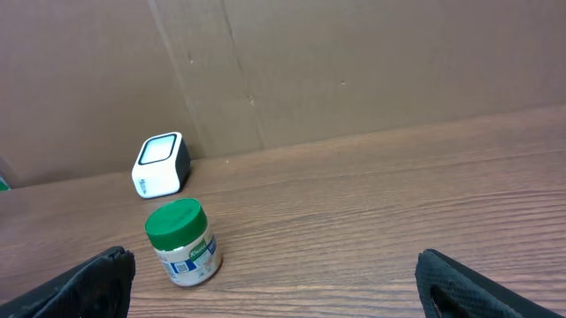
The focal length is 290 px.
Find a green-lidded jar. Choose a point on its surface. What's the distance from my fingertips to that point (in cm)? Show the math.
Where the fingertips would meet: pixel (279, 263), depth ≈ 9.5 cm
Green-lidded jar: pixel (178, 229), depth ≈ 30.2 cm
Forward = object depth - fingertip depth = 30.2 - 9.5 = 20.7 cm
Right of the fingertips ≈ -10.8 cm
Down from the fingertips ≈ 4.1 cm
Distance = √(forward² + right² + down²) = √(20.7² + (-10.8)² + 4.1²) = 23.7 cm
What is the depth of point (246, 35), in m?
0.552
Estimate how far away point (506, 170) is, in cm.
39.4
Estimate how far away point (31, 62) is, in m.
0.646
